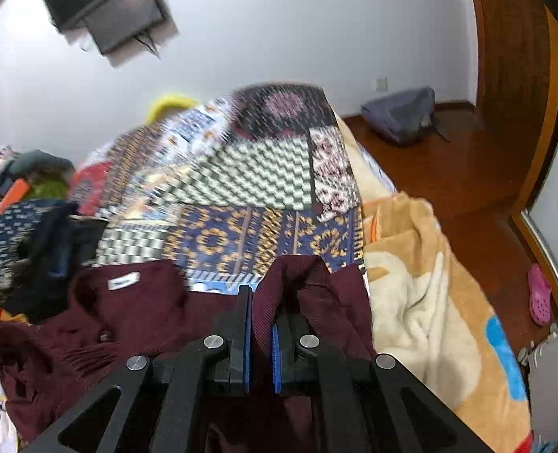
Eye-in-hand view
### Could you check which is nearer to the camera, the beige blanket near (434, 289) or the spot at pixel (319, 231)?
the beige blanket near (434, 289)

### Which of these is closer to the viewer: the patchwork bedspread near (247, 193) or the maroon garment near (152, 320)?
the maroon garment

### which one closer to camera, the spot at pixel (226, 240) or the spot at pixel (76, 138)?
the spot at pixel (226, 240)

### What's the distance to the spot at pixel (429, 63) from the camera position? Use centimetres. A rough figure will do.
112 cm

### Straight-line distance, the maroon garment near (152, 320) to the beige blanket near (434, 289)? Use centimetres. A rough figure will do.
31 cm

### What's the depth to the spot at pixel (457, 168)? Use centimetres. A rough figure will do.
101 cm

